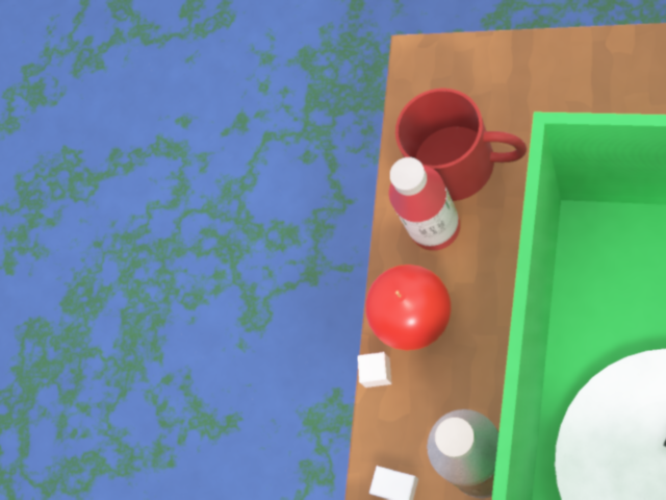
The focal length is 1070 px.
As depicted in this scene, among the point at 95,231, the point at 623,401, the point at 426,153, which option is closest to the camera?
the point at 623,401

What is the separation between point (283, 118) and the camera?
6.472ft

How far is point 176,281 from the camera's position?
1.92 meters

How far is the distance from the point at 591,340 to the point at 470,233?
15.5cm

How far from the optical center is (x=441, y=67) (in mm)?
1094

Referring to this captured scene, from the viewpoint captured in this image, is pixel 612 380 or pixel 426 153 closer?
pixel 612 380

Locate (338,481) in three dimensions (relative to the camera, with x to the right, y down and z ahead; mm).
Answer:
(9, 373, 1717)

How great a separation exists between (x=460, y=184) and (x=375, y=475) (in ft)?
0.92

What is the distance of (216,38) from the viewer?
6.806ft

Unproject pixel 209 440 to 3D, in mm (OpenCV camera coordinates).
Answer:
(-208, 320, 1802)

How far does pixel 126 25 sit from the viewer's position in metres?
2.15

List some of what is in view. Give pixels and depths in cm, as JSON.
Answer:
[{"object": "bottle", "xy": [465, 451], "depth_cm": 81.4}, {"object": "cube", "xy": [375, 370], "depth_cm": 97.9}, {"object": "block", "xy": [393, 484], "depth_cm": 94.7}]

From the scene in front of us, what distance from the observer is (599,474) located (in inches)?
35.78

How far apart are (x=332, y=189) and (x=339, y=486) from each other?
522mm

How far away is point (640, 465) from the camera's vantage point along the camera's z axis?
90.5 centimetres

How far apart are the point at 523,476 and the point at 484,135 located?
31.2 cm

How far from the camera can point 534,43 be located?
1.07 m

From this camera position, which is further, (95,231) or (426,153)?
(95,231)
